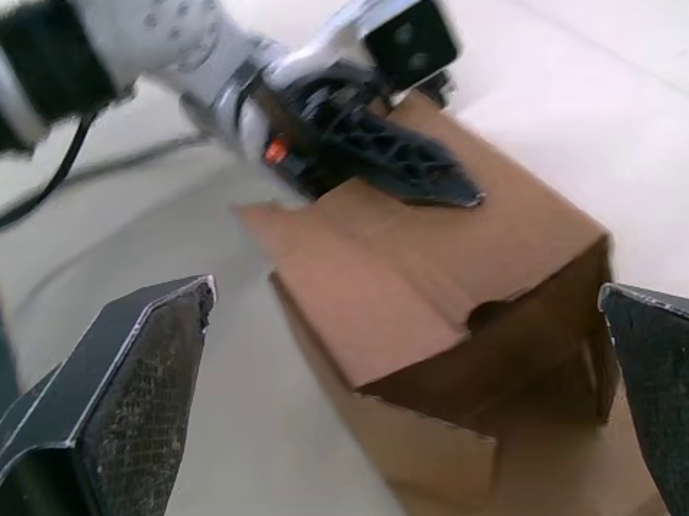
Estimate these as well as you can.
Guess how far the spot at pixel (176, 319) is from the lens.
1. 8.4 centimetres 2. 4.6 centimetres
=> 1
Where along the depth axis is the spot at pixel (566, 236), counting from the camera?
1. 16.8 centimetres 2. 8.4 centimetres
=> 1
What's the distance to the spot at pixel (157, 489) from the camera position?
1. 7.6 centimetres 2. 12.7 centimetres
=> 1
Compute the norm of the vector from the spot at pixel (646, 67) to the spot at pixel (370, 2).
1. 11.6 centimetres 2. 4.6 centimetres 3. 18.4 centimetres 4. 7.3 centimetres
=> 3
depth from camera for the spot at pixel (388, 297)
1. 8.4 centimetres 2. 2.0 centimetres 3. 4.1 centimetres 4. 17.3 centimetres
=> 4
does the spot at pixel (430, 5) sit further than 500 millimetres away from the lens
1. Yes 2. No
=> 2
